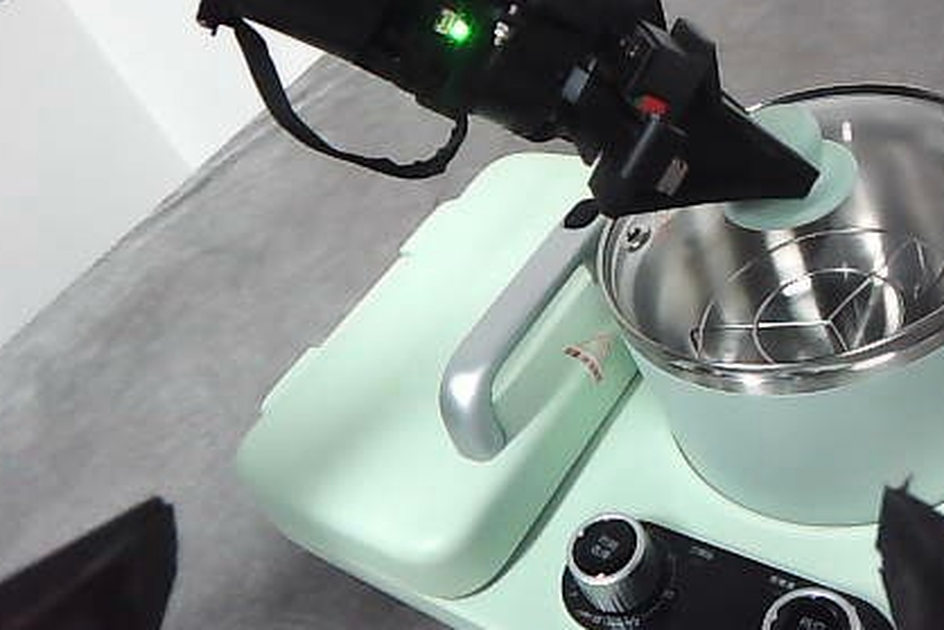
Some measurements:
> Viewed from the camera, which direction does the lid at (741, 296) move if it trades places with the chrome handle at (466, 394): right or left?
left
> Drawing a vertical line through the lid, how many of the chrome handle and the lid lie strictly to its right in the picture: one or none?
none
